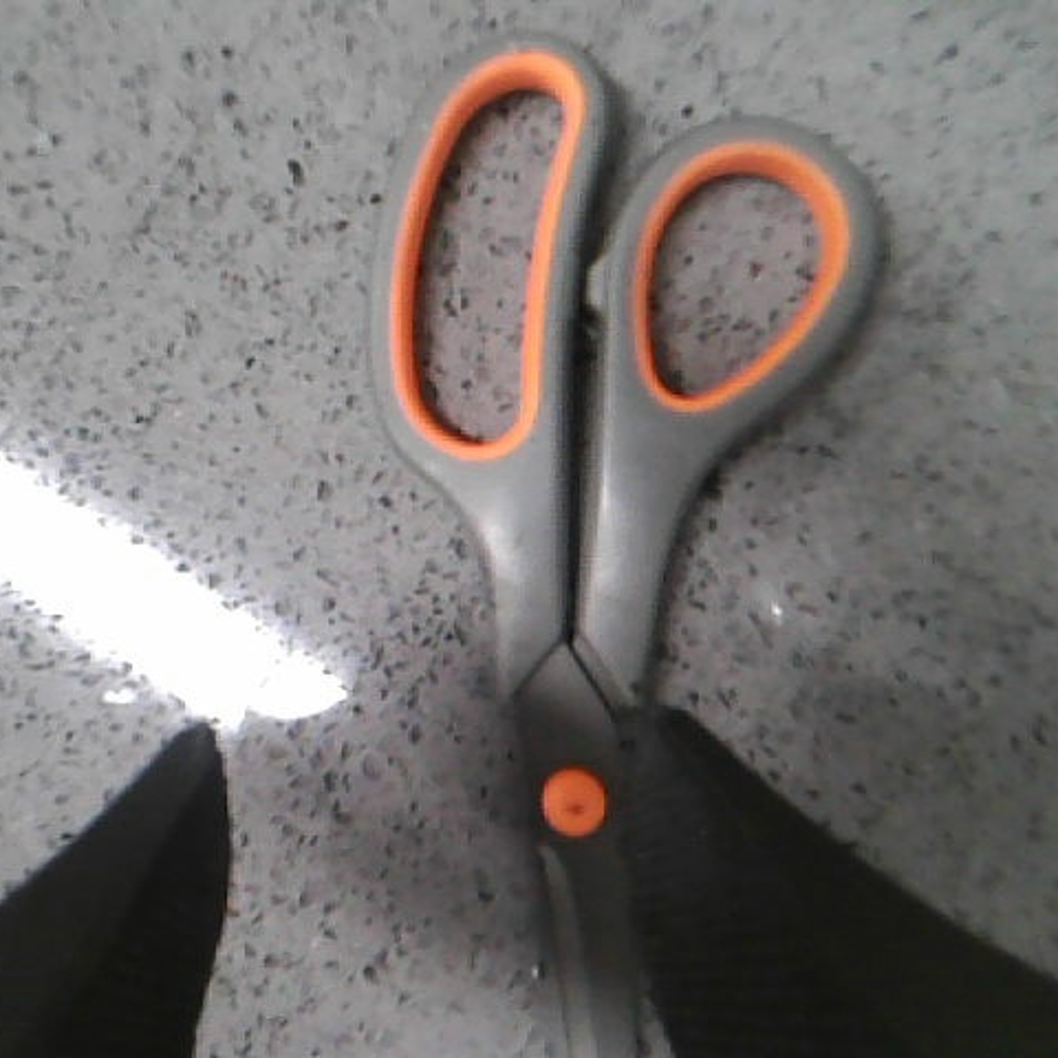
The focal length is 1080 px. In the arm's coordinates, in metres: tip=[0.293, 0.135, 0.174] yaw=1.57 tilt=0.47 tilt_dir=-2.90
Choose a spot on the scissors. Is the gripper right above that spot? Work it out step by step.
Scissors: pixel (574, 605)
Going straight down, the gripper lands at: (481, 734)
Gap right in the picture: about 0.016 m
Gap up in the picture: about 0.021 m
Picture right, in the arm's axes = (cos(yaw), sin(yaw)) = (cos(1.57), sin(1.57)) = (0.001, 1.000)
Picture up, in the arm's axes = (-sin(yaw), cos(yaw)) = (-1.000, 0.001)
Move = gap right * picture right + gap up * picture up = 0.016 * (0.001, 1.000) + 0.021 * (-1.000, 0.001) = (-0.021, 0.016) m
Target = tip + move = (0.293, 0.135) + (-0.021, 0.016) = (0.272, 0.151) m
Length of the move = sqrt((-0.021)^2 + 0.016^2) = 0.026 m
Lined up (within 0.02 m)? 0.026 >= 0.02, so no
